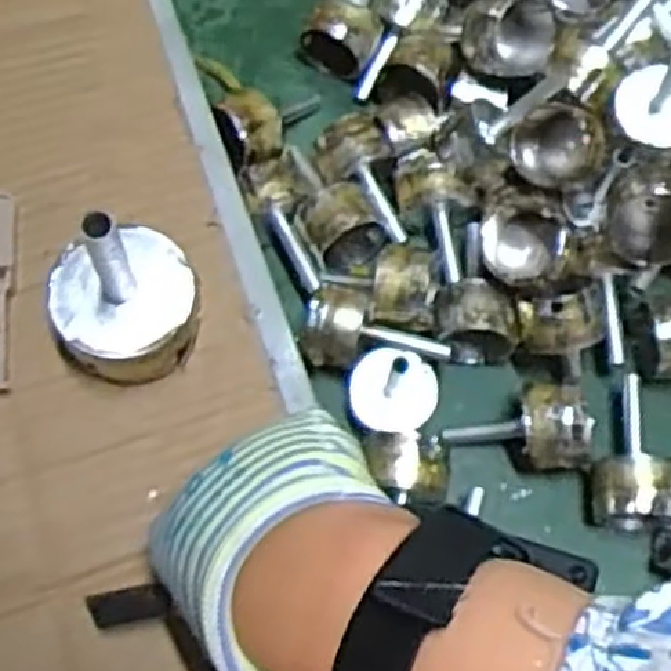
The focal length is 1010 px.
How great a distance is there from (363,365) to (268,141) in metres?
0.197

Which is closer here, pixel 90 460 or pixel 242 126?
pixel 90 460

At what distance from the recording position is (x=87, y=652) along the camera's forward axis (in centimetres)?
42.4

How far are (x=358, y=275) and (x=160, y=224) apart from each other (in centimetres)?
33.0

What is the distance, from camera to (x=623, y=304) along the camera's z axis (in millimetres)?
769

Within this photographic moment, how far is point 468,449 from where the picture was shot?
0.758 meters

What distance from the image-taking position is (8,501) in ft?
1.482

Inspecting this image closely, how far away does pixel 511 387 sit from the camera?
2.591ft

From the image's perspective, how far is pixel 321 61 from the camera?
850mm

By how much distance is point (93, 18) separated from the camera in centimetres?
52.6

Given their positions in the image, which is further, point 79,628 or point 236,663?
point 79,628

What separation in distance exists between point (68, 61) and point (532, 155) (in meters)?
0.377

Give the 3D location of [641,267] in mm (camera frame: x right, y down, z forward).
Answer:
(222, -50, 728)

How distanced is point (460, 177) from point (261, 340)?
1.105 ft

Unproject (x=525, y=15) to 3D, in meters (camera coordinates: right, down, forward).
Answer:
(0.152, -0.256, 0.792)

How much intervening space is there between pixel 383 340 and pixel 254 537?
0.426m

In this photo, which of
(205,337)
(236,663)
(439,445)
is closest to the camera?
(236,663)

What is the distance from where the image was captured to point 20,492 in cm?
45.4

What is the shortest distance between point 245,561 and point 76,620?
146 millimetres

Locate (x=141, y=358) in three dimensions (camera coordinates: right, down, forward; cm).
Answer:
(-8.4, 1.0, 43.7)

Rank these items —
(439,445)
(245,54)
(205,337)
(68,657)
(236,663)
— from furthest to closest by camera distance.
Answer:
(245,54), (439,445), (205,337), (68,657), (236,663)

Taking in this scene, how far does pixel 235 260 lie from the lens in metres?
0.495

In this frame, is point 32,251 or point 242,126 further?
point 242,126
